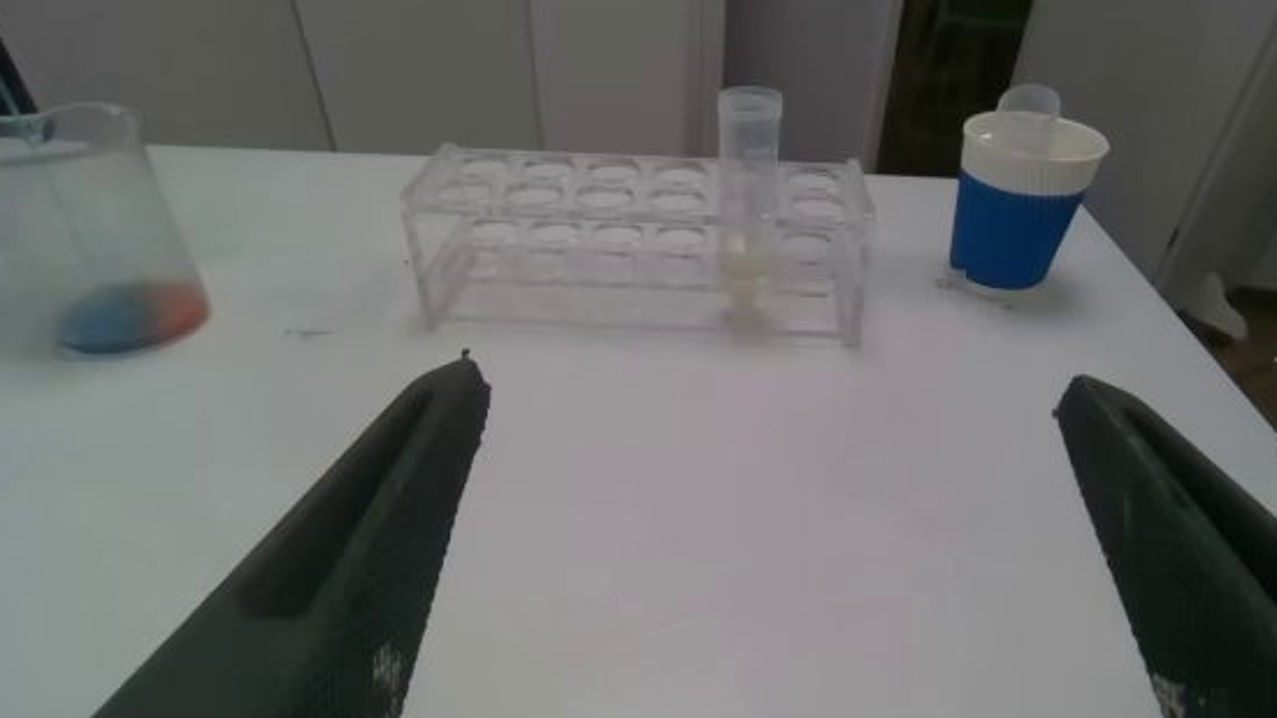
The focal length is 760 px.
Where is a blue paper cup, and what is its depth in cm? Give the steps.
Position in the image: (1032, 159)
Edge pixels: (1018, 289), (1038, 114)
Apparent span = √((1038 - 1018)² + (289 - 114)²) = 176 px
Actual span ≈ 9.8 cm
Depth = focal length × actual span / apparent span = 760 × 9.8 / 176 = 42.3 cm
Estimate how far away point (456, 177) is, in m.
0.41
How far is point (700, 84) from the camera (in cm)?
105.5
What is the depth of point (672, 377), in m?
0.39
